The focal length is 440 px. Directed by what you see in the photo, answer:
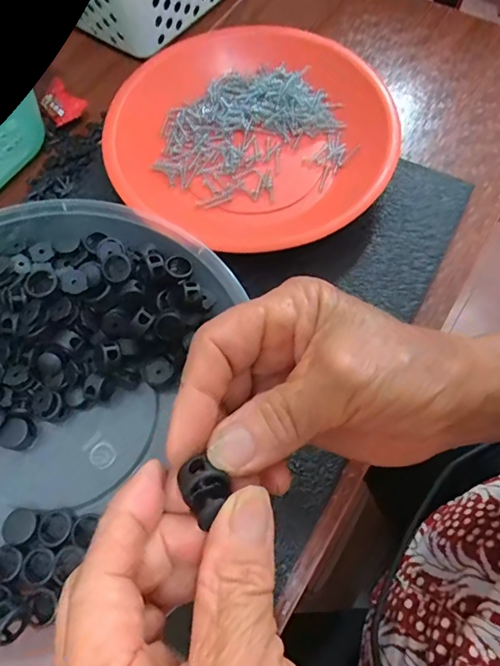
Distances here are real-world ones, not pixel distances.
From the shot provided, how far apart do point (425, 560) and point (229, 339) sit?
23.6cm

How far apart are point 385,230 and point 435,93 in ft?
0.49

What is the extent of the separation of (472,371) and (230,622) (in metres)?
0.12

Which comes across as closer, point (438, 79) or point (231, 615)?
point (231, 615)

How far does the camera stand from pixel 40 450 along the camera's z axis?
250 mm

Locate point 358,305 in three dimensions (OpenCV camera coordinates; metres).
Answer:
(0.042, -0.011, 0.168)

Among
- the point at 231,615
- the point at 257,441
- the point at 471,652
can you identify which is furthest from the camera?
the point at 471,652

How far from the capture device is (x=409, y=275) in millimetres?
278

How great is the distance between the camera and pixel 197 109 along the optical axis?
32.3cm

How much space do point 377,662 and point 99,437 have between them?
0.23 metres

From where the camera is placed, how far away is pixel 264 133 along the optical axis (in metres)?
0.32

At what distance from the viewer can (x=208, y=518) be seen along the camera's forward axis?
14.3 centimetres

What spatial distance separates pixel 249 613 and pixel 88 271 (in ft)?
0.62

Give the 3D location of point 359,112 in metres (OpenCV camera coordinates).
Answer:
(0.078, -0.157, 0.311)

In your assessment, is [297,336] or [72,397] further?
[72,397]

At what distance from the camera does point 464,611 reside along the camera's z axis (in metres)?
0.25

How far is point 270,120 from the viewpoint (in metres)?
0.32

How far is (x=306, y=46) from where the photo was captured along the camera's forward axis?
321 mm

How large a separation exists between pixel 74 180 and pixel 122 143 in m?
0.05

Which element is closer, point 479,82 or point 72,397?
point 72,397

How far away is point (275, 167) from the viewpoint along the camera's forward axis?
311 millimetres

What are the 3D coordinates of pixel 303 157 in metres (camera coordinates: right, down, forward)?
(0.038, -0.125, 0.312)

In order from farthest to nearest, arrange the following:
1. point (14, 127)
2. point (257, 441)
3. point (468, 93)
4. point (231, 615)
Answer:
point (468, 93) > point (14, 127) > point (257, 441) > point (231, 615)
